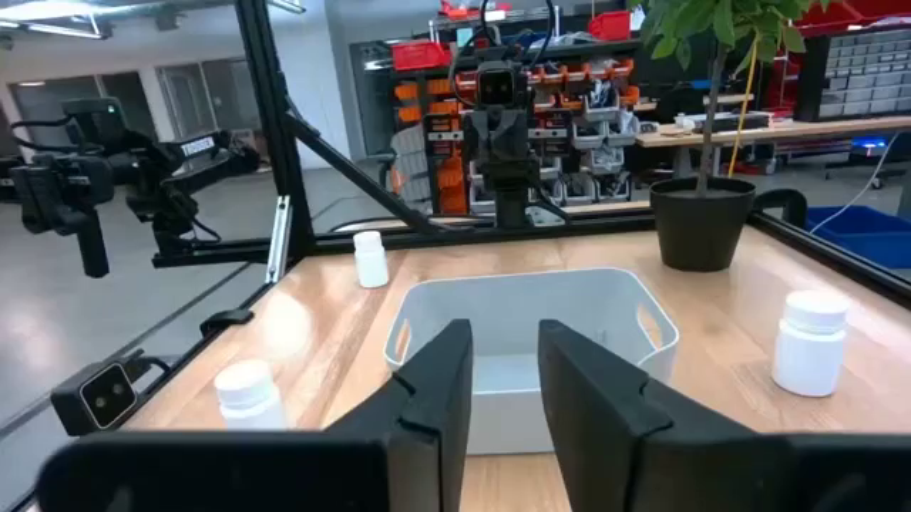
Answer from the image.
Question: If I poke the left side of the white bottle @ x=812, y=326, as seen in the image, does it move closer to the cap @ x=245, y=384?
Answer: no

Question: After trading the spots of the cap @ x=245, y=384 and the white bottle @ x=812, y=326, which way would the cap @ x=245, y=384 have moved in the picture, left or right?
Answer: right

